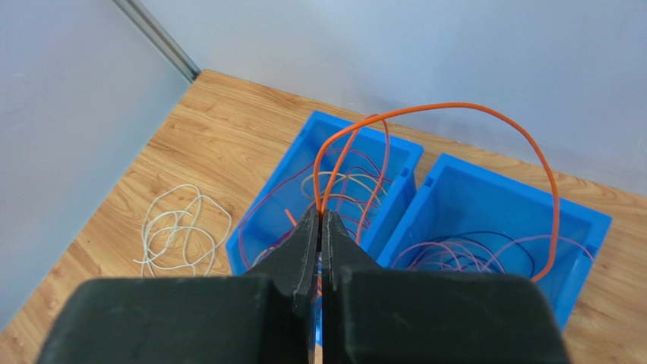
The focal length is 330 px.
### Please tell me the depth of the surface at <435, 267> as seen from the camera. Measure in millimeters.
about 397 mm

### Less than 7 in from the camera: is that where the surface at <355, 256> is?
yes

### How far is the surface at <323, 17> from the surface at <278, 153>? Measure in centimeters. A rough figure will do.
about 24 cm

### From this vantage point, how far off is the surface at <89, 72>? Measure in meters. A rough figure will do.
about 0.61 m

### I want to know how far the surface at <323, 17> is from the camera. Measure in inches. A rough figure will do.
about 15 in

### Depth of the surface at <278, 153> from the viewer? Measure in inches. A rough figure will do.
about 22 in

